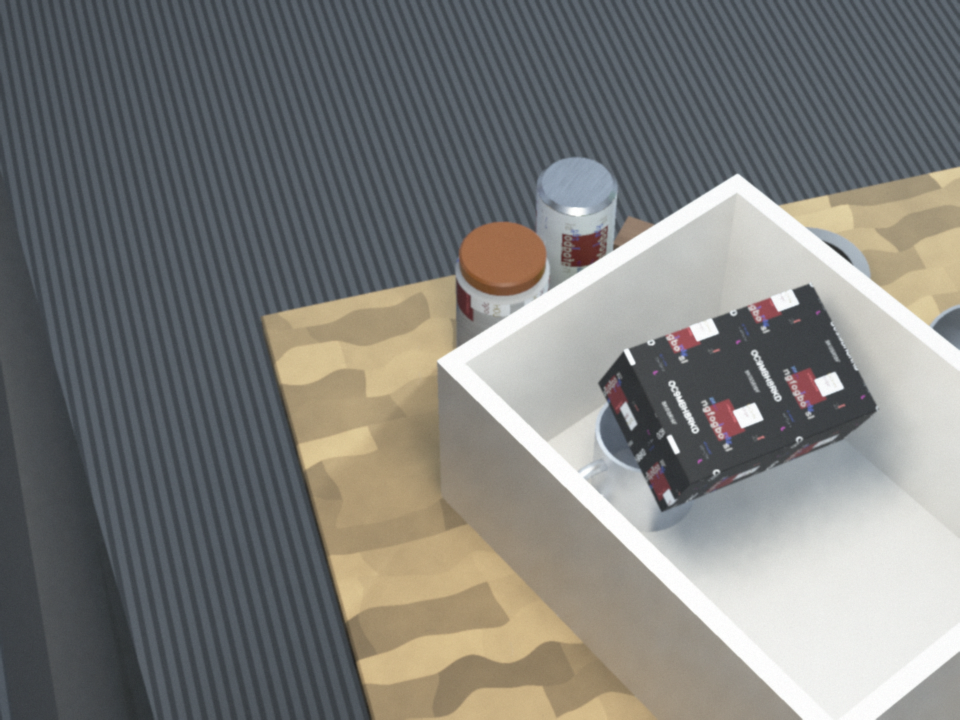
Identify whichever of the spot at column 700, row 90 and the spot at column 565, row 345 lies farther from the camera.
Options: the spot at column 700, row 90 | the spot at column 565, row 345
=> the spot at column 700, row 90
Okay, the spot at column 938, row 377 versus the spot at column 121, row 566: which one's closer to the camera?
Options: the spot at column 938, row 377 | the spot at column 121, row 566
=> the spot at column 938, row 377
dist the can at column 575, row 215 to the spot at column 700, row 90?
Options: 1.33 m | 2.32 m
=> 1.33 m
